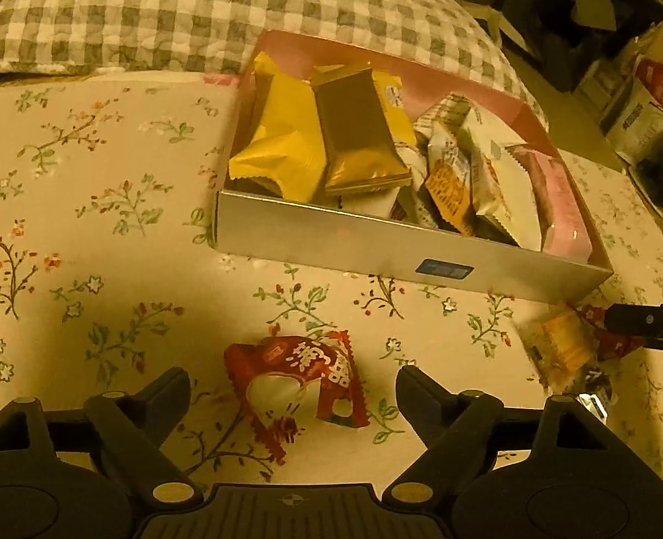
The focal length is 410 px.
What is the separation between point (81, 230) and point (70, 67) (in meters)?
0.173

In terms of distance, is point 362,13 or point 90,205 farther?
point 362,13

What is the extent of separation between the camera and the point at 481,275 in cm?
22.5

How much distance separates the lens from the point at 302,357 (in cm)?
16.0

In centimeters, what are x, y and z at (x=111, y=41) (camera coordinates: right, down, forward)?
(-17.1, -18.5, 25.4)

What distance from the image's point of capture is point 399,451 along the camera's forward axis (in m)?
0.177

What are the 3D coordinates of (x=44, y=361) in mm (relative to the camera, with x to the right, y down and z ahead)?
(-129, 42, 148)

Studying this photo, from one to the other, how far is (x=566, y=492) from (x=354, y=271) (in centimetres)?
17.6

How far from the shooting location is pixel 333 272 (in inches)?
8.75

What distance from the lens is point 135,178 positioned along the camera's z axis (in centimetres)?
21.7

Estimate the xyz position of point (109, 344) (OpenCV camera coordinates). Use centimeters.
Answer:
(-10.0, 3.4, 16.4)

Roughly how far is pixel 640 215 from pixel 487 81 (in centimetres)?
26.5

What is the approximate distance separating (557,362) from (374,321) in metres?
0.111

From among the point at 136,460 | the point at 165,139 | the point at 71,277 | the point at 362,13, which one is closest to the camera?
the point at 136,460

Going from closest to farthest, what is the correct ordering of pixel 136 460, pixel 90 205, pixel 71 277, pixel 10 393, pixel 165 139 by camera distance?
pixel 136 460 < pixel 10 393 < pixel 71 277 < pixel 90 205 < pixel 165 139

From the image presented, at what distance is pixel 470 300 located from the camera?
23.5 cm

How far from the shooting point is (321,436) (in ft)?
0.563

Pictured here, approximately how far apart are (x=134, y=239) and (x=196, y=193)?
0.048 m

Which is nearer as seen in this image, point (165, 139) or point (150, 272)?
point (150, 272)

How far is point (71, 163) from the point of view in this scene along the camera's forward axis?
209 mm

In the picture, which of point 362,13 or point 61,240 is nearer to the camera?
point 61,240

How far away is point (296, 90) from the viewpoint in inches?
9.01

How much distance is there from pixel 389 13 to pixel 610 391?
349 mm
